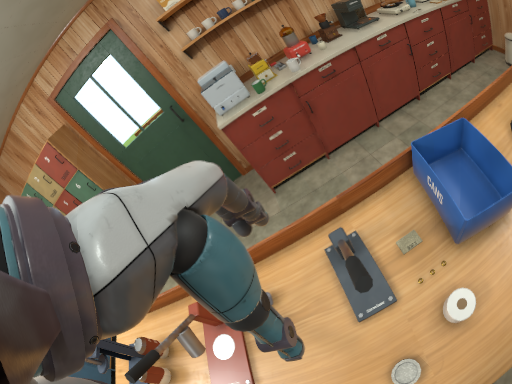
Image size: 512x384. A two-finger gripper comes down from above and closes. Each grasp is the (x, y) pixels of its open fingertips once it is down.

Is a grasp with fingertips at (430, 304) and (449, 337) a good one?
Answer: No

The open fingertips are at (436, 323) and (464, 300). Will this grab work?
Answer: No

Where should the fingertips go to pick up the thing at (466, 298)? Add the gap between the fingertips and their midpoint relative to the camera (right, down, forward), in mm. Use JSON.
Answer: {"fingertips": [[449, 290], [466, 323]], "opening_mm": 88, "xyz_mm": [414, 235, 296]}

